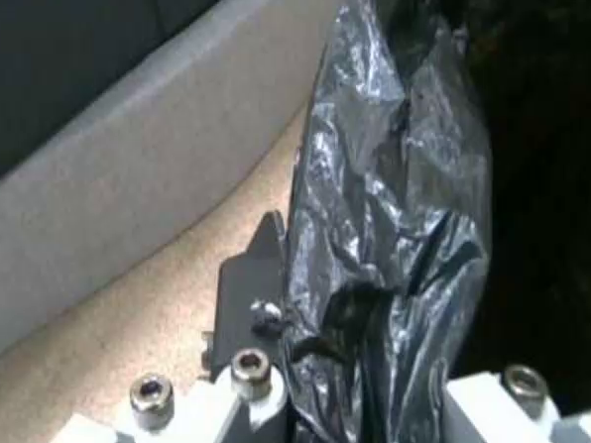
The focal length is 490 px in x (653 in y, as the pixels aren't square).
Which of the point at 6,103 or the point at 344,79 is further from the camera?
the point at 6,103

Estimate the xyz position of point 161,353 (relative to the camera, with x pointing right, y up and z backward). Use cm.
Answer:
(-15.1, -11.0, -51.8)

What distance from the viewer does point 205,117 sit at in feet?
1.949

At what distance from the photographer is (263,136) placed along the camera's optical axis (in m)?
0.690

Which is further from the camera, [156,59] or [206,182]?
[206,182]

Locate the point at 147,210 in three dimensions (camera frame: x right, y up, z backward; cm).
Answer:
(-18.5, 1.0, -58.2)

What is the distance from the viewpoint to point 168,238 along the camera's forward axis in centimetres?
61.9

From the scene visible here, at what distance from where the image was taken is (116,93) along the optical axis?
0.518 metres

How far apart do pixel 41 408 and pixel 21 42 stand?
28.9 cm

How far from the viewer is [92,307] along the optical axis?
1.872ft

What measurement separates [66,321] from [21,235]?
11.0cm

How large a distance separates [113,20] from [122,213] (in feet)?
0.547

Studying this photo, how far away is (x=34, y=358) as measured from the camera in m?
0.533

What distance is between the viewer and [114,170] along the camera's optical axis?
53.3cm

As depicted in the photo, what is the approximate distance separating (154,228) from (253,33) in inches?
8.87

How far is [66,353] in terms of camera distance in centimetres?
53.3

